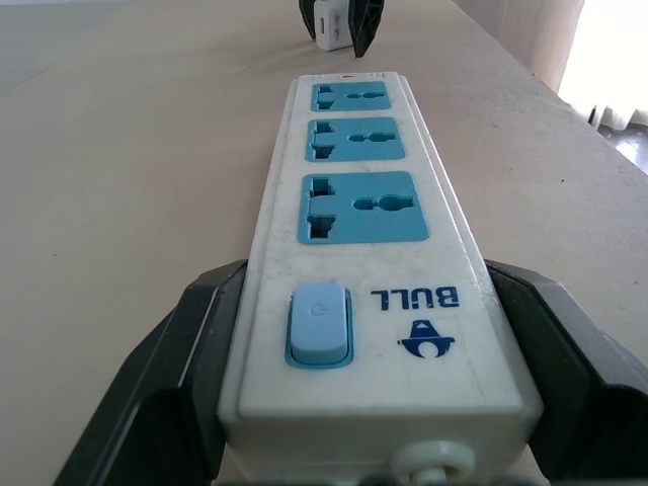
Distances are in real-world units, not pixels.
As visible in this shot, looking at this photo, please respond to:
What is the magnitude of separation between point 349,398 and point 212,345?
0.96 inches

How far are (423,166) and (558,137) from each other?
126mm

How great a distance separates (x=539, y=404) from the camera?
64 mm

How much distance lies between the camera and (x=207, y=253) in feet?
0.483

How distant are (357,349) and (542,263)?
0.094 meters

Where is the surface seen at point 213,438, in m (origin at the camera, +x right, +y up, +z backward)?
(-0.018, -0.032, -0.064)

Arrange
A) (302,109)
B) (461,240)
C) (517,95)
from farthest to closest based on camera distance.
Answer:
1. (517,95)
2. (302,109)
3. (461,240)

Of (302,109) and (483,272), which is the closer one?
(483,272)

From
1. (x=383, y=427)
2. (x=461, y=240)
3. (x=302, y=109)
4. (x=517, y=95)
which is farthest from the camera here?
(x=517, y=95)

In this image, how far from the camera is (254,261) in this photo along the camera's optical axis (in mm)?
91

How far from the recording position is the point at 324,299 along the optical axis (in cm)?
7.7

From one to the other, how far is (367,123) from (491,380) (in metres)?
0.105

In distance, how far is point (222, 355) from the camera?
2.78 inches

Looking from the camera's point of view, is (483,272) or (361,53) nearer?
(483,272)

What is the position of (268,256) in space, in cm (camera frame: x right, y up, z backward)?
(-1.2, -0.3, -9.1)

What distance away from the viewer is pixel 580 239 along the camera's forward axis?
144mm

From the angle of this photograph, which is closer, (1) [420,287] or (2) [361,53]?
(1) [420,287]

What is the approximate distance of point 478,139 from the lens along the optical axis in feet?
0.677

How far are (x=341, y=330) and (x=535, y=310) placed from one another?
1.34 inches

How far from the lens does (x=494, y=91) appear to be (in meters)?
0.250

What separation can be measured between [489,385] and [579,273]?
88 millimetres

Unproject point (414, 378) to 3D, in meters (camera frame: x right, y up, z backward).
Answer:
(0.015, -0.023, -0.068)

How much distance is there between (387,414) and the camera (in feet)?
0.211
